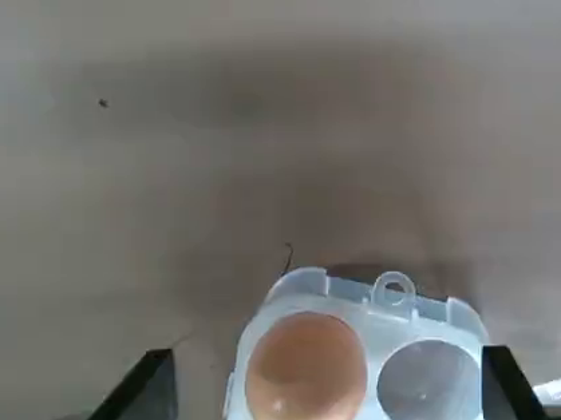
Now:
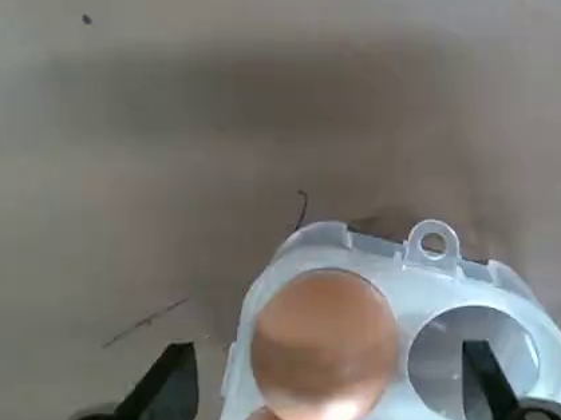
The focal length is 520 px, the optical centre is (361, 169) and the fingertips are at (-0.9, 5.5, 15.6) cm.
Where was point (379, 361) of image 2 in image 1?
[351, 389]
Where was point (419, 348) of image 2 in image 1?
[386, 377]
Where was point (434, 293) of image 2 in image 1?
[396, 331]
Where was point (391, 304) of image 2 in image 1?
[361, 341]
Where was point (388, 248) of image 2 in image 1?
[360, 291]
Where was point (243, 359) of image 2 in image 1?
[239, 388]
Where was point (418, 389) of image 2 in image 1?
[387, 411]
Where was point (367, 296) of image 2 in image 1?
[341, 335]
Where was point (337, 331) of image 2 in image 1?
[316, 366]
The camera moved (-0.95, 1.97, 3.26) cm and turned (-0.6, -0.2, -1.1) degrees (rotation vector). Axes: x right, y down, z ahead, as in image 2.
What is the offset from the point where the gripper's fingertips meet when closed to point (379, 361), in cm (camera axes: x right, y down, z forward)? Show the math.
In image 1: (351, 389)
Lens distortion: small
With the camera's turn undone = (351, 389) rotated by (0.6, 0.2, 1.1) degrees = (349, 382)
Disparity in x = 349 - 379 = -30 px
Pixels from centre = 349 - 361 = -12 px
Depth = (focal length * move right - pixels from centre * move ahead) / disparity = (520 * (-0.95) - (-12) * 3.26) / (-30) = (-494 - (-39.12)) / (-30) = -454.88 / (-30) = 15.2 cm
Right of the camera = (x - centre x) * depth / focal length = (379 - 361) * 15.2 / 520 = 0.5 cm
Down from the camera = (y - centre y) * depth / focal length = (361 - 169) * 15.2 / 520 = 5.6 cm
From the fingertips = (right, down, depth) - fingertips = (0.5, 5.6, 15.2) - (-0.9, 5.5, 15.6) = (1.4, 0.1, -0.4) cm
Between the fingers? yes
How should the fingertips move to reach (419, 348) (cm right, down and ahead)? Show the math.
In image 1: (386, 377)
Lens distortion: small
With the camera's turn undone = (386, 377) rotated by (0.6, 0.2, 1.1) degrees = (384, 371)
Disparity in x = 384 - 419 = -35 px
Pixels from centre = 384 - 361 = 23 px
Depth = (focal length * move right - pixels from centre * move ahead) / disparity = (520 * (-0.95) - 23 * 3.26) / (-35) = (-494 - 74.98) / (-35) = -568.98 / (-35) = 16.3 cm
Right of the camera = (x - centre x) * depth / focal length = (419 - 361) * 16.3 / 520 = 1.8 cm
Down from the camera = (y - centre y) * depth / focal length = (348 - 169) * 16.3 / 520 = 5.6 cm
From the fingertips = (right, down, depth) - fingertips = (1.8, 5.6, 16.3) - (-0.9, 5.5, 15.6) = (2.7, 0.1, 0.7) cm
Between the fingers? maybe
